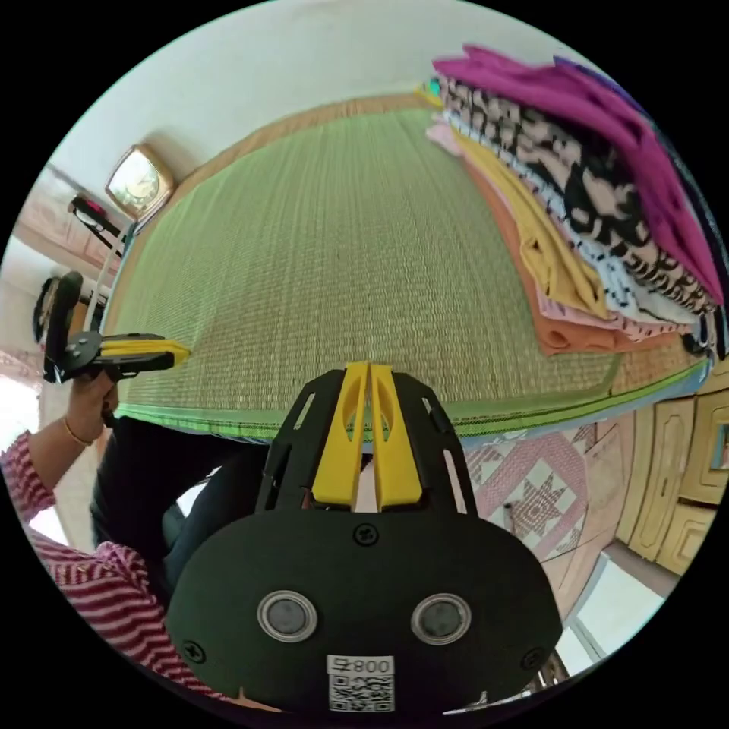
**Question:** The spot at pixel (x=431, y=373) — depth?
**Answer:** 15 cm

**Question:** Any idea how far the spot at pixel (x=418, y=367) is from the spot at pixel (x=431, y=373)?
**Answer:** 1 cm

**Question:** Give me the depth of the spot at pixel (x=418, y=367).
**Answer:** 15 cm

